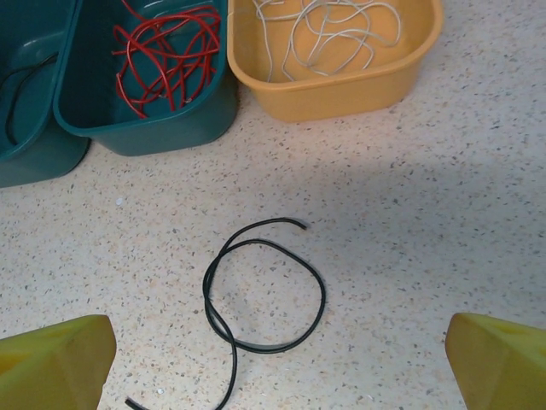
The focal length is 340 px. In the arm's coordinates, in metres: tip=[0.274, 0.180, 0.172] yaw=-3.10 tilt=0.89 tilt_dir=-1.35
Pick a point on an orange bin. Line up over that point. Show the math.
Orange bin: pixel (355, 90)
Going straight down, the gripper lands at: (328, 345)
Error right in the image: about 0.037 m
Error up in the image: about 0.178 m
Image right, in the arm's axes = (cos(yaw), sin(yaw)) = (cos(-3.10), sin(-3.10)) = (-0.999, -0.042)
Image up, in the arm's axes = (-sin(yaw), cos(yaw)) = (0.042, -0.999)
Move = error right * image right + error up * image up = 0.037 * (-0.999, -0.042) + 0.178 * (0.042, -0.999) = (-0.029, -0.179) m
Target = tip + move = (0.274, 0.180) + (-0.029, -0.179) = (0.245, 0.001) m
Distance to move = sqrt((-0.029)^2 + (-0.179)^2) = 0.181 m
Lined up to begin with (within 0.02 m)? 0.181 >= 0.02, so no
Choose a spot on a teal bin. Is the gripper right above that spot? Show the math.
Teal bin: pixel (90, 110)
Going straight down, the gripper lands at: (328, 345)
Error right in the image: about -0.216 m
Error up in the image: about 0.217 m
Image right, in the arm's axes = (cos(yaw), sin(yaw)) = (cos(-3.10), sin(-3.10)) = (-0.999, -0.042)
Image up, in the arm's axes = (-sin(yaw), cos(yaw)) = (0.042, -0.999)
Move = error right * image right + error up * image up = -0.216 * (-0.999, -0.042) + 0.217 * (0.042, -0.999) = (0.225, -0.208) m
Target = tip + move = (0.274, 0.180) + (0.225, -0.208) = (0.499, -0.028) m
Distance to move = sqrt(0.225^2 + (-0.208)^2) = 0.306 m
Lined up (within 0.02 m)? 0.306 >= 0.02, so no
